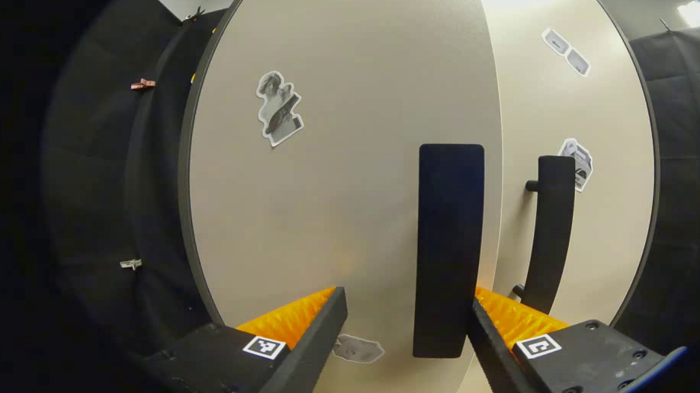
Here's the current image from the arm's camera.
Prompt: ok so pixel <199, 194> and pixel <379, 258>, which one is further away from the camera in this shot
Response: pixel <199, 194>

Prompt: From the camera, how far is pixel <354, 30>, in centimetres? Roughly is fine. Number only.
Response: 13

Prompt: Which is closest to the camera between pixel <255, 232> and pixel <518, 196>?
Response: pixel <518, 196>

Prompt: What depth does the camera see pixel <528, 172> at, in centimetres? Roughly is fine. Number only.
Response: 14

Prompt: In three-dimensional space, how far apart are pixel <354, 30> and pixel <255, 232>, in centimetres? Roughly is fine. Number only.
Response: 17

